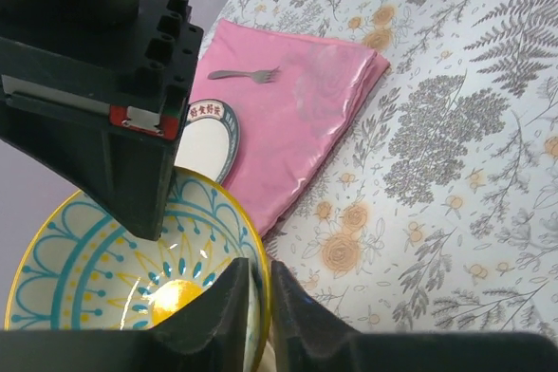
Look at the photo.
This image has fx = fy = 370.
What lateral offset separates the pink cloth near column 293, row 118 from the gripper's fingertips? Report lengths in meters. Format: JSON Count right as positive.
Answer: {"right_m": 0.041}
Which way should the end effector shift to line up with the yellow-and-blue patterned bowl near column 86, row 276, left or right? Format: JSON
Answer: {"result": "left"}
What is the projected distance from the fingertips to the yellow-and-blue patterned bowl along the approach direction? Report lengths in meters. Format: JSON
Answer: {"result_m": 0.019}
